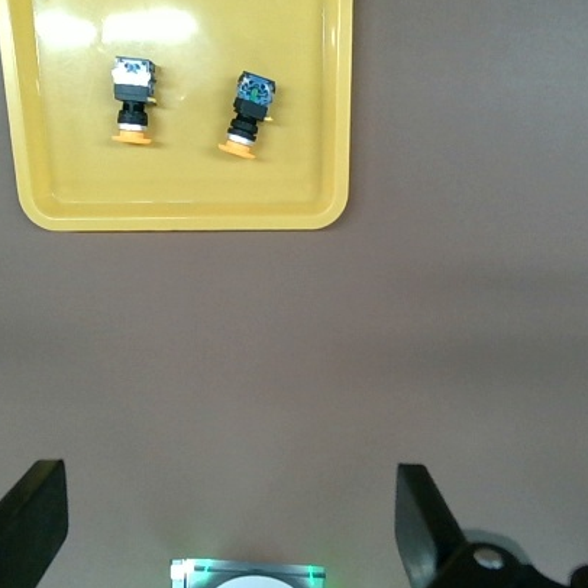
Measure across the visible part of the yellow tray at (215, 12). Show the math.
Real span ≈ 33.4 cm
Opposite edges: (6, 88), (349, 84)
Span in pixels = sqrt((349 - 6)^2 + (88 - 84)^2) = 343 px
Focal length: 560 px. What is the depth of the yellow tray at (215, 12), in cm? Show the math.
Distance from the camera = focal length * real span / span in pixels = 560 * 33.4 / 343 = 54.5 cm
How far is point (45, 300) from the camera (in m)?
0.62
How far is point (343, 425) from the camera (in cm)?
65.3
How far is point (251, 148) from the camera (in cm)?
57.7
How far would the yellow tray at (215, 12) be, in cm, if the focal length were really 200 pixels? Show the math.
Distance from the camera = focal length * real span / span in pixels = 200 * 33.4 / 343 = 19.5 cm
